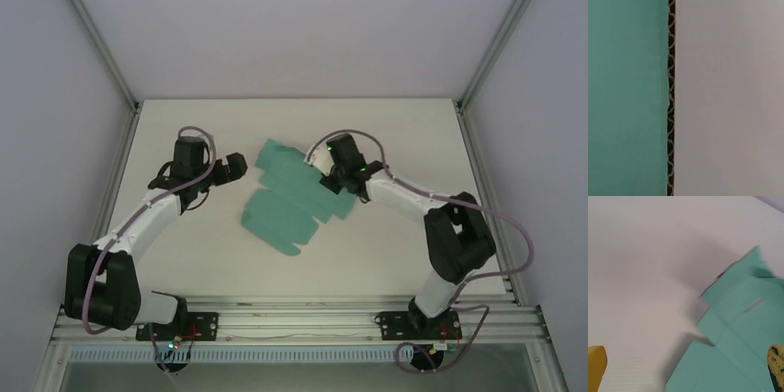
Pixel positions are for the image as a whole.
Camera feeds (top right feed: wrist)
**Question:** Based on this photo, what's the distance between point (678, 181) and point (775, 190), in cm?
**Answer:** ~6.5 cm

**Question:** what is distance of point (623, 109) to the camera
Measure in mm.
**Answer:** 160 mm.

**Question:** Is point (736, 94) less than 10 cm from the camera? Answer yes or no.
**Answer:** no

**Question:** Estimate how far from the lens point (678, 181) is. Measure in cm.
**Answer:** It's 20.5 cm away.

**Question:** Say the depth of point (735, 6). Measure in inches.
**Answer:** Roughly 9.6 in.

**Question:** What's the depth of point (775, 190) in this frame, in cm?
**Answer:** Roughly 23.2 cm from the viewpoint.

